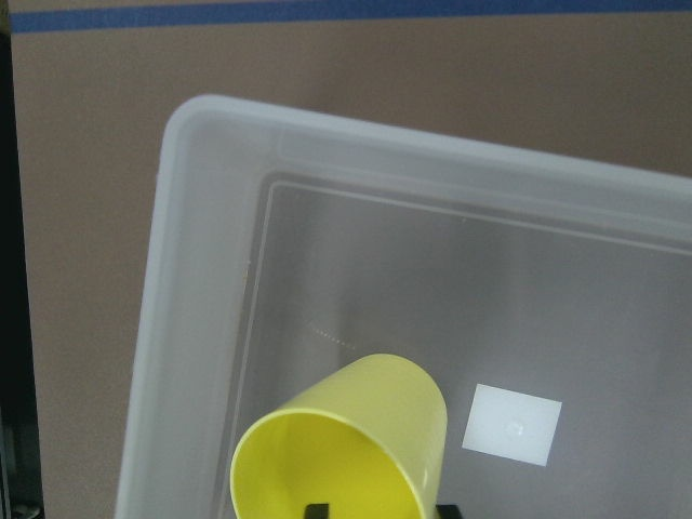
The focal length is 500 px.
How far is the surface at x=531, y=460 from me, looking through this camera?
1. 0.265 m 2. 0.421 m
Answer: 1
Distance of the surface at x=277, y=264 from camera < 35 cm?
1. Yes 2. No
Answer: 1
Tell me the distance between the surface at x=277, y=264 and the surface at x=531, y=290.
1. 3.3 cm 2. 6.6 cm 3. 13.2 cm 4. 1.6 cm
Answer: 3
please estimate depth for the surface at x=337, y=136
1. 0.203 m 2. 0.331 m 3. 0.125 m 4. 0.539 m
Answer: 1
